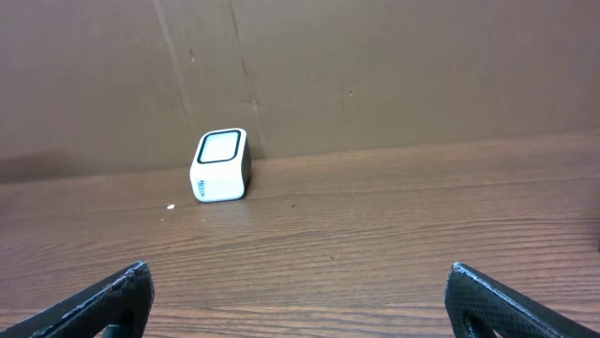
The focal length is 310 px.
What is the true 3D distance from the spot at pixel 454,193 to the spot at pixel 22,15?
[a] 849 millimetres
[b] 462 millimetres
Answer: [a]
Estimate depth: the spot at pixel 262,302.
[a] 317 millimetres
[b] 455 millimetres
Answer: [a]
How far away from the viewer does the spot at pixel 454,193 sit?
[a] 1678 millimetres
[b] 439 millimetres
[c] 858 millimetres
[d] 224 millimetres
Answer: [b]
